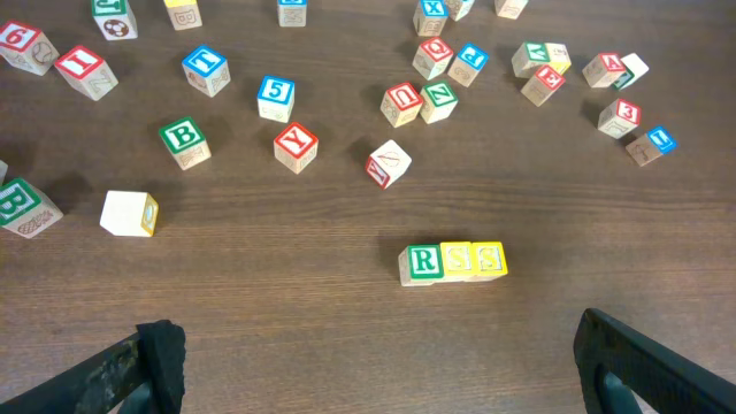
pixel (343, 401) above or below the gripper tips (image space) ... Below
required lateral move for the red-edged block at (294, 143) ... Left
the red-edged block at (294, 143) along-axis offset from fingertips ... 266 mm
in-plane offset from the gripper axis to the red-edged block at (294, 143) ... Left: 68 mm, down: 26 mm
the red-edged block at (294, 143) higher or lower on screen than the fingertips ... Higher
